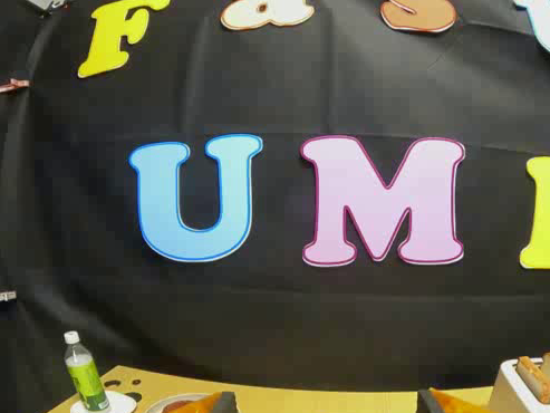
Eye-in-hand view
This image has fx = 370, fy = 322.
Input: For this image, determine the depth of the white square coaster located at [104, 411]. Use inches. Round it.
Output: 24 inches
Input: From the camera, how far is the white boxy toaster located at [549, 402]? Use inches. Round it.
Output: 12 inches
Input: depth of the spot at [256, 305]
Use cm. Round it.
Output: 81 centimetres
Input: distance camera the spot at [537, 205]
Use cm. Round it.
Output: 70 centimetres
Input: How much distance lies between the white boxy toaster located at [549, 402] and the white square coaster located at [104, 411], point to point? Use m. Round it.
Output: 0.82 metres
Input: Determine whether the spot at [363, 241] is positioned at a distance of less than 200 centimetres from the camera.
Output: Yes
